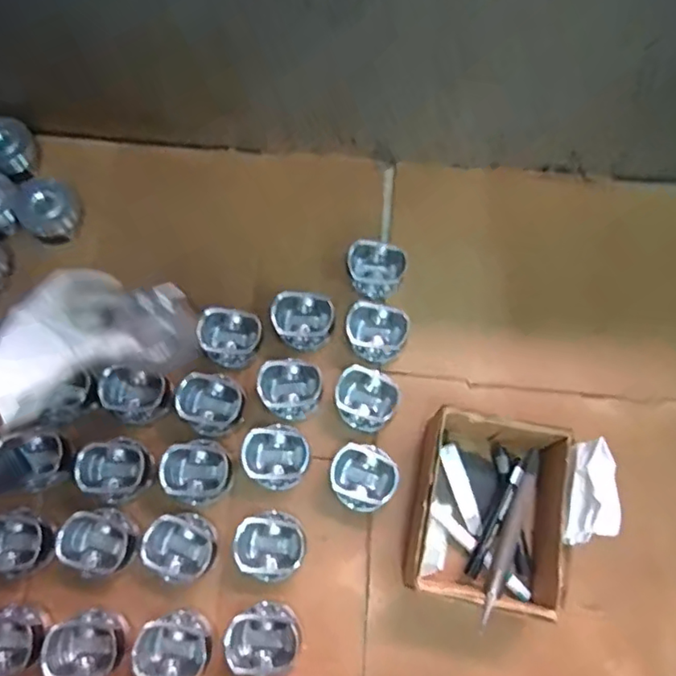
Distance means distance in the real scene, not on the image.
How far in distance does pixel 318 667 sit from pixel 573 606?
29.6 centimetres

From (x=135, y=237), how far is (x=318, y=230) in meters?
0.296

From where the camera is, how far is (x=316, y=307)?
2.510 ft

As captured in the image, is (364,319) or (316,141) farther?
(316,141)

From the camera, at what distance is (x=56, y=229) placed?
2.528ft

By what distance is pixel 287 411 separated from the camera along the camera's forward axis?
2.330 ft

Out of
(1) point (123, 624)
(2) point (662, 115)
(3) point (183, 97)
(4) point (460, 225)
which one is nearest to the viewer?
(1) point (123, 624)

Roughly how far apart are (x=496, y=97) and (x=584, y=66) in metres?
0.097

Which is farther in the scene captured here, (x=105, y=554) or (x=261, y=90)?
(x=261, y=90)

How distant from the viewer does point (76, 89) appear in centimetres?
75.8

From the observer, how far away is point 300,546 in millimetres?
676

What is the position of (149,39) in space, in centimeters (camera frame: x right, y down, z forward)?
(-21.9, -34.7, 68.4)

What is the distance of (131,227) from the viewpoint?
2.924 feet

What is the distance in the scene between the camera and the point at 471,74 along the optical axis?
65.4 cm

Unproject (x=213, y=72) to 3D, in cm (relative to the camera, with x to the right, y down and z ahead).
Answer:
(-16.4, -35.1, 77.9)

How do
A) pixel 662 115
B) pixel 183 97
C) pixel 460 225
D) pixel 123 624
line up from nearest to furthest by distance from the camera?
pixel 123 624, pixel 662 115, pixel 183 97, pixel 460 225

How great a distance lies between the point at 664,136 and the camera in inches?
29.56

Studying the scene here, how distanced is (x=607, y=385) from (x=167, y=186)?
67.1cm

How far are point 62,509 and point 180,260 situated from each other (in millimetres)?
431

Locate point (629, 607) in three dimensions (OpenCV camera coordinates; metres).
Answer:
(0.325, 0.300, 0.657)

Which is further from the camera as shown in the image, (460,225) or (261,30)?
(460,225)

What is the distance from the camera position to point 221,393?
723 mm

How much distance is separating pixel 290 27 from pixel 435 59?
0.697 feet
